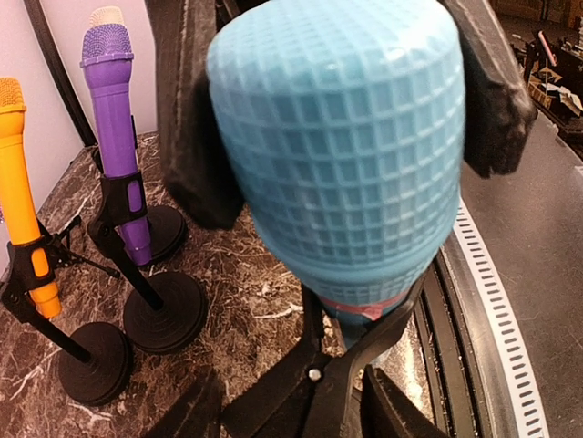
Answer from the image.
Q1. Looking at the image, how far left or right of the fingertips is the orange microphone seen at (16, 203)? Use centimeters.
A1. left by 24.2 cm

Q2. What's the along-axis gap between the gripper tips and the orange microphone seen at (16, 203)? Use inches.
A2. 5.2 in

